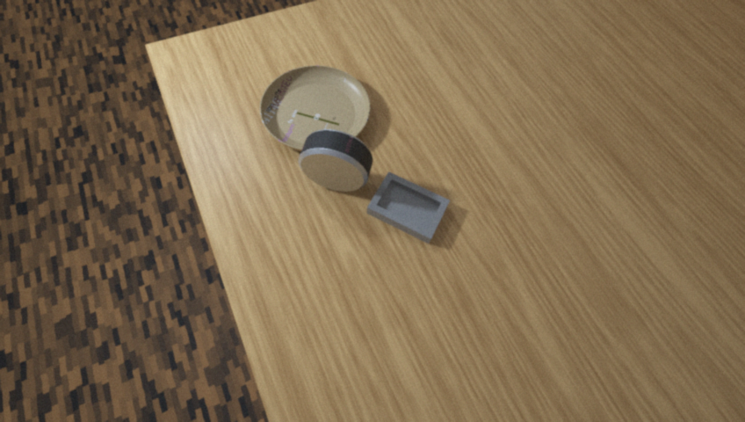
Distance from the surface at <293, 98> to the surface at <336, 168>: 17 cm
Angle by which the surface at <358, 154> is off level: 41 deg
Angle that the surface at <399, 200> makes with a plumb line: 90 deg
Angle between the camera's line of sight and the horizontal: 63 deg
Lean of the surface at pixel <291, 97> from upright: 89 deg
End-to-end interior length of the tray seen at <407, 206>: 7 cm
